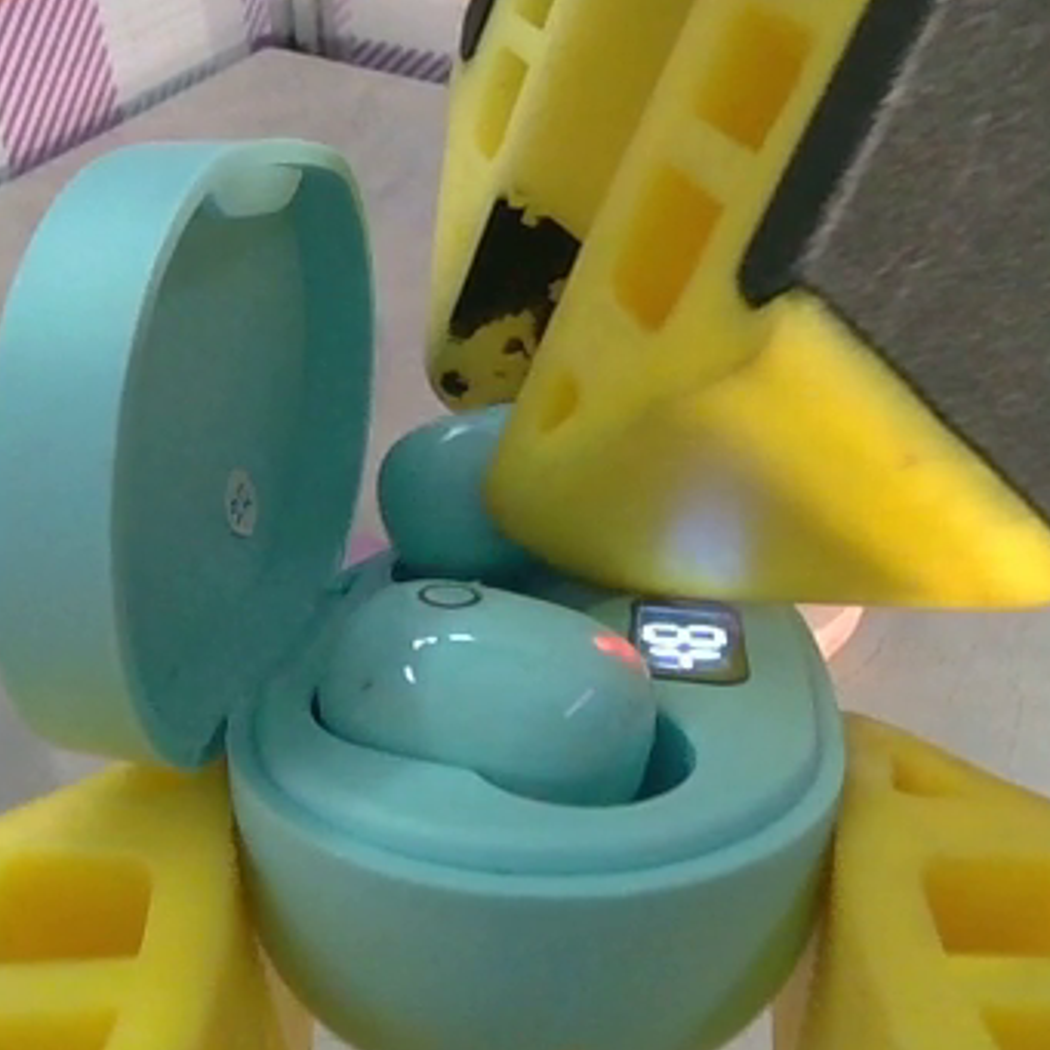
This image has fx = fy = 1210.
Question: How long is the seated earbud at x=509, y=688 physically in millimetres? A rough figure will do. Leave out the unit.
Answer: 20

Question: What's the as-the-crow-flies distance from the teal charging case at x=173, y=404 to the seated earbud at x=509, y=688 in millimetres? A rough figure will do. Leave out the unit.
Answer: 29

